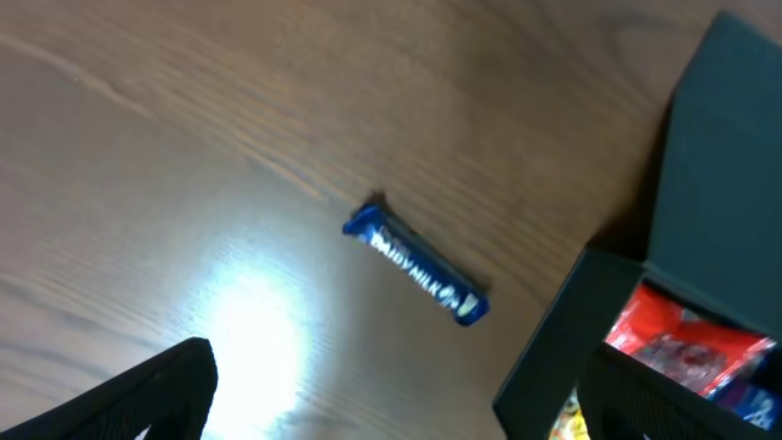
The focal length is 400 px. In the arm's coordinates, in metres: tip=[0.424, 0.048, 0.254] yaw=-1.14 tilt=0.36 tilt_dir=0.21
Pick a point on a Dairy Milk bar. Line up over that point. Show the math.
Dairy Milk bar: at (416, 259)
Going straight down, the gripper lands at: (368, 232)
Error right in the image ~ 0.040 m
Error up in the image ~ -0.023 m
Image right, in the arm's axes = (cos(yaw), sin(yaw)) = (cos(-1.14), sin(-1.14)) = (0.418, -0.909)
Image up, in the arm's axes = (-sin(yaw), cos(yaw)) = (0.909, 0.418)
Move = error right * image right + error up * image up = 0.040 * (0.418, -0.909) + (-0.023) * (0.909, 0.418) = (-0.004, -0.046) m
New position = tip + move = (0.424, 0.048) + (-0.004, -0.046) = (0.420, 0.002) m
Length of the move = sqrt((-0.004)**2 + (-0.046)**2) = 0.046 m
Lined up already (within 0.02 m)? 0.046 >= 0.02, so no
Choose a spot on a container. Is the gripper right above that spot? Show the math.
Container: at (708, 159)
Going straight down, the gripper lands at: (368, 232)
Error right in the image ~ 0.288 m
Error up in the image ~ 0.064 m
Image right, in the arm's axes = (cos(yaw), sin(yaw)) = (cos(-1.14), sin(-1.14)) = (0.418, -0.909)
Image up, in the arm's axes = (-sin(yaw), cos(yaw)) = (0.909, 0.418)
Move = error right * image right + error up * image up = 0.288 * (0.418, -0.909) + 0.064 * (0.909, 0.418) = (0.179, -0.235) m
New position = tip + move = (0.424, 0.048) + (0.179, -0.235) = (0.603, -0.187) m
Length of the move = sqrt(0.179**2 + (-0.235)**2) = 0.295 m
Lined up (within 0.02 m)? 0.295 >= 0.02, so no
